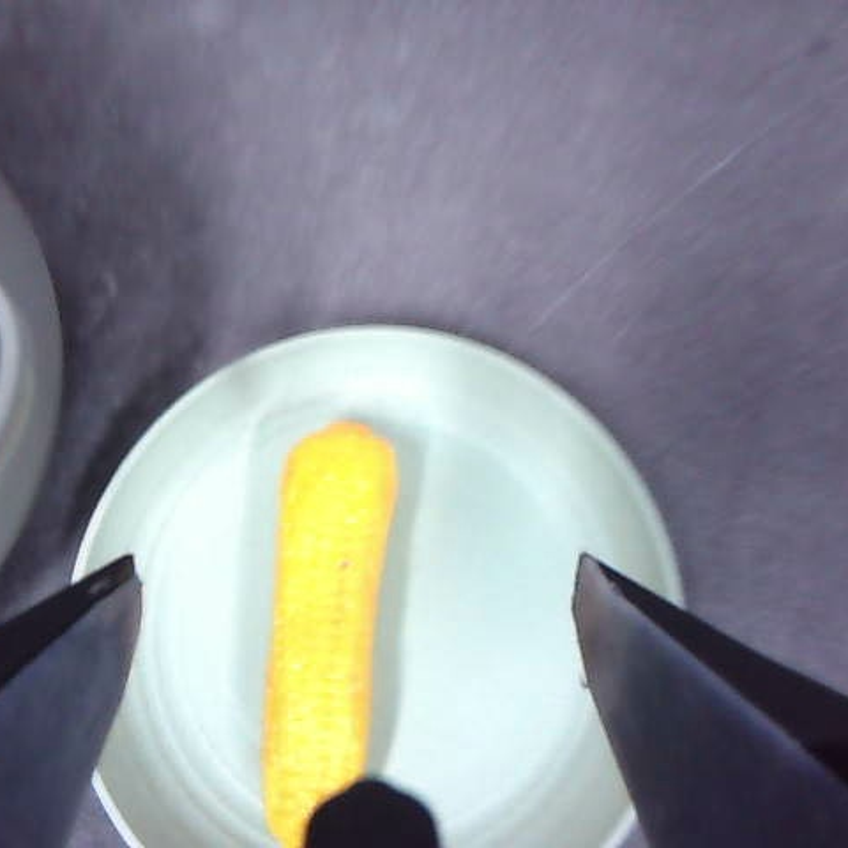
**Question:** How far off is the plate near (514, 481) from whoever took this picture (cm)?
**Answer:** 28.9 centimetres

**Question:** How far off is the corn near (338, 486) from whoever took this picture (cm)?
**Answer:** 25.6 centimetres

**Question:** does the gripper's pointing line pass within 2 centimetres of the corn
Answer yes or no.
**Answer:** no

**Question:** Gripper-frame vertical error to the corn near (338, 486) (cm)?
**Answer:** 4.0 centimetres down

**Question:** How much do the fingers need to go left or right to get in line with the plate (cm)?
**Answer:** 5.7 centimetres right

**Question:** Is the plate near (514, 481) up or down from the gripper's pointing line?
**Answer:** down

